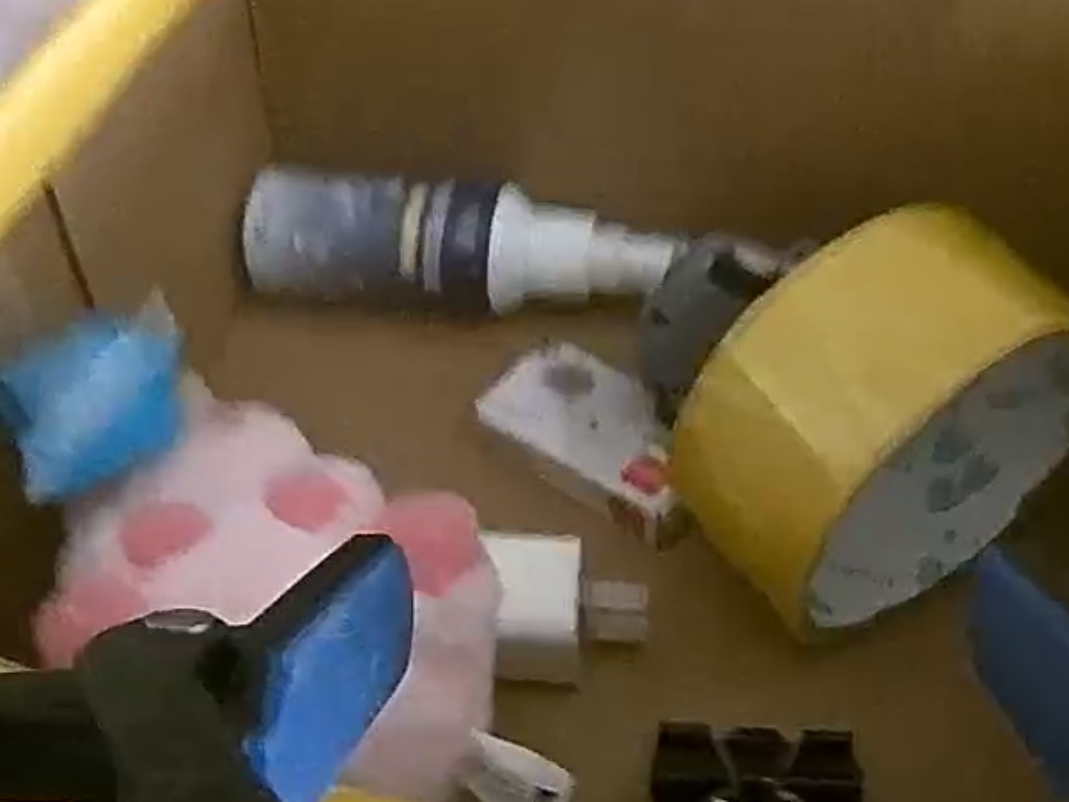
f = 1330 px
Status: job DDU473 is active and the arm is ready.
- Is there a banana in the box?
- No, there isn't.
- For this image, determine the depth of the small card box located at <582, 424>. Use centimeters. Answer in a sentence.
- Its depth is about 30.9 cm.
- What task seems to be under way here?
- The gripper seems to be picking items out of a box or placing them in it.
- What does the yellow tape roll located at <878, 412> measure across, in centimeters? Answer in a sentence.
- It's about 8.5 cm across.
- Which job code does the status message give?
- The job code is DDU473.
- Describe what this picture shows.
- A gripper with blue pads reaches into a cardboard box holding a pink plush toy, a roll of yellow tape, a white plug, a black binder clip and other small items.
